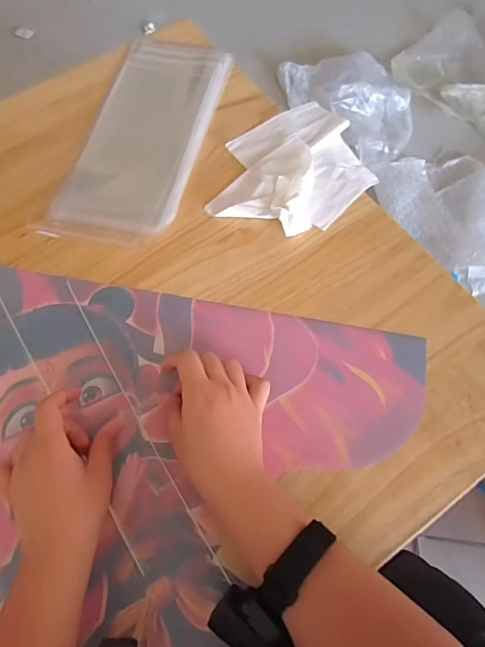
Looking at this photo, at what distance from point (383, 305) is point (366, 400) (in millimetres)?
113

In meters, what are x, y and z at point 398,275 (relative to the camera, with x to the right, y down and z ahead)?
(0.183, -0.056, 0.504)

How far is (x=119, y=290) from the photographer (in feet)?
1.66

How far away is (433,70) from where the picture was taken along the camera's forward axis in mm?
1304

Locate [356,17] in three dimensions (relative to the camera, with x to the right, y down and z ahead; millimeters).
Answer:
(398, -1064, 1497)

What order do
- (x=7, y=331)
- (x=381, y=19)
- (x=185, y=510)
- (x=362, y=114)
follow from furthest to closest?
(x=381, y=19) → (x=362, y=114) → (x=7, y=331) → (x=185, y=510)

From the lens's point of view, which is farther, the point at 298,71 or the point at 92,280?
the point at 298,71

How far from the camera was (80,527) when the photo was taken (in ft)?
1.14

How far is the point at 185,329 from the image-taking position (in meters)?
0.48

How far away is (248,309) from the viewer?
0.50 metres

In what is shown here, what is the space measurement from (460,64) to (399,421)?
1.30m

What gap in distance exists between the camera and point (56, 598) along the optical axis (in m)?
0.32

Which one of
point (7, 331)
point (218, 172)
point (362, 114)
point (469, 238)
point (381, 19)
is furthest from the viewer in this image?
point (381, 19)

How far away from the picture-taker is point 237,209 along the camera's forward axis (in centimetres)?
53.2

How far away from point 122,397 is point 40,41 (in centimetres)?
147.7

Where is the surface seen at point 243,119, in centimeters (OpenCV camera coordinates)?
(0.1, -28.3, 59.7)

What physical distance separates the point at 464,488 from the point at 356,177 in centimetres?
39.5

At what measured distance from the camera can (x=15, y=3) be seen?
57.83 inches

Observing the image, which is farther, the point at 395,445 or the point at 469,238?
the point at 469,238

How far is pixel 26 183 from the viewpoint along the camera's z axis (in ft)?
1.84

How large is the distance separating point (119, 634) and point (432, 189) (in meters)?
1.15

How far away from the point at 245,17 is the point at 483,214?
115.0cm

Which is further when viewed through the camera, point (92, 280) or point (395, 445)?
point (92, 280)
